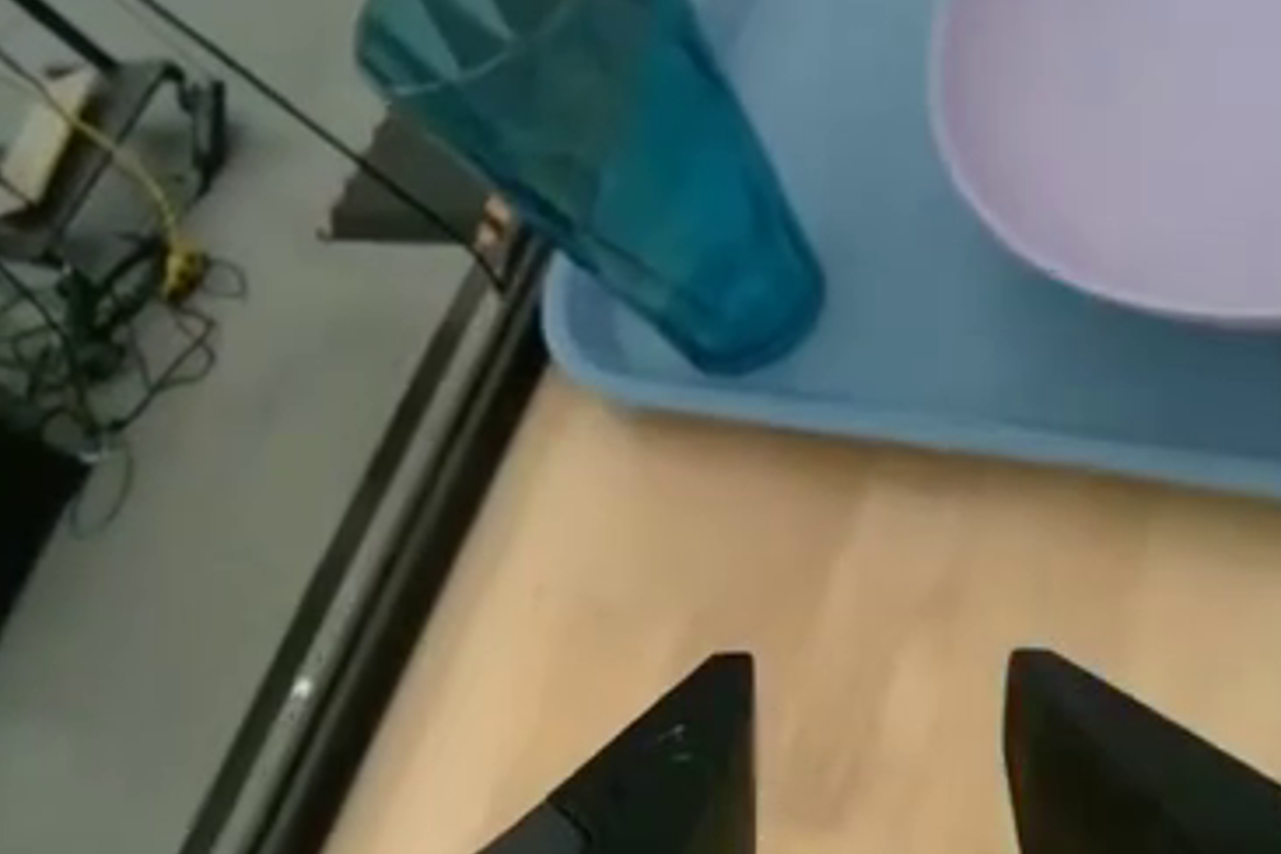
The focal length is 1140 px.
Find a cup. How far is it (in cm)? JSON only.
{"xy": [600, 106], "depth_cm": 30.4}
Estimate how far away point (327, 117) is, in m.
2.43
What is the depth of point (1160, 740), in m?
0.09
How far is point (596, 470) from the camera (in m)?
0.42
